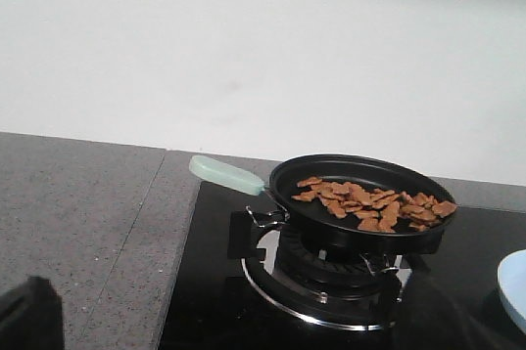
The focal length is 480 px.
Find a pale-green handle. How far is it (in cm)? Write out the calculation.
Pixel: (217, 172)
Edge pixels: (190, 163), (264, 187)
Span in the image = √((264 - 190)² + (187 - 163)²) = 78 px
True span ≈ 6.3 cm
Depth = focal length · true span / span in the image = 480 · 6.3 / 78 = 38.8 cm
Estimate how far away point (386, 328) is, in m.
0.400
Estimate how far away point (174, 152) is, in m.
0.704
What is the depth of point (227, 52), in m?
0.640
